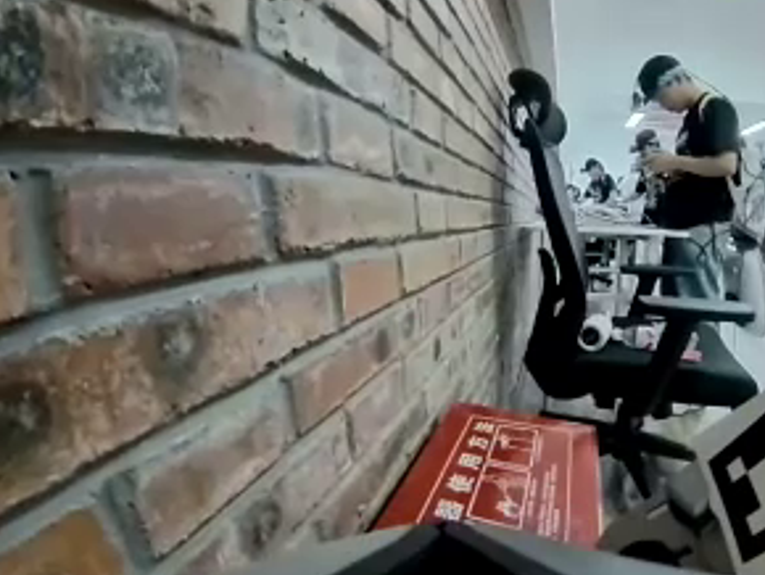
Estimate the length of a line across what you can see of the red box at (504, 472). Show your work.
Real size ≈ 19.5 cm
Edge pixels: (412, 464), (599, 481)
Size in pixels = √((599 − 412)² + (481 − 464)²) = 188 px
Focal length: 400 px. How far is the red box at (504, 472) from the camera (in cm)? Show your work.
Depth = focal length × real size / size in pixels = 400 × 19.5 / 188 = 41.5 cm
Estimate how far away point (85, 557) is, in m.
0.116
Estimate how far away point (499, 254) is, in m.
1.000
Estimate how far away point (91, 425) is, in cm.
12.4
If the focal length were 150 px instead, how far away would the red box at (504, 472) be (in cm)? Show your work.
Depth = focal length × real size / size in pixels = 150 × 19.5 / 188 = 15.6 cm
